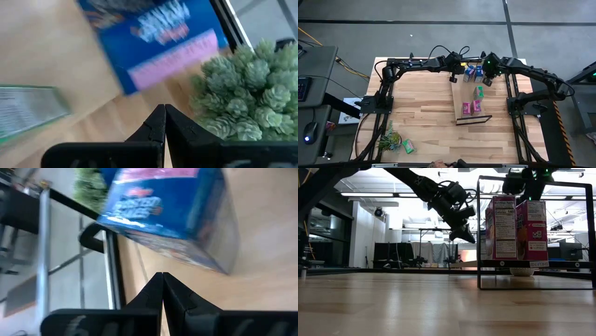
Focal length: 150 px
Q1. Relative to the camera, is the surface at column 138, row 123 farther off than the spiky green plant located at column 246, row 93? True or false?
A1. True

Q2. Relative to the camera, is the surface at column 267, row 29 farther off than the surface at column 264, row 97? True or false?
A2. True

Q3. Relative to the camera, is the surface at column 9, row 150 farther off than the surface at column 267, row 34? True or false?
A3. False

Q4. Relative to the camera, is the surface at column 79, row 117 farther off than the surface at column 270, row 20? True or false?
A4. False

Q5. Now find how far the spiky green plant located at column 246, row 93 is from the surface at column 270, row 20. Give it in centimetres.
A5. 150.0 centimetres

Q6. How far would I have to move to get from the surface at column 267, row 34 to the surface at column 138, row 123 in a straight line? Give it in centimetres.
A6. 145.3 centimetres

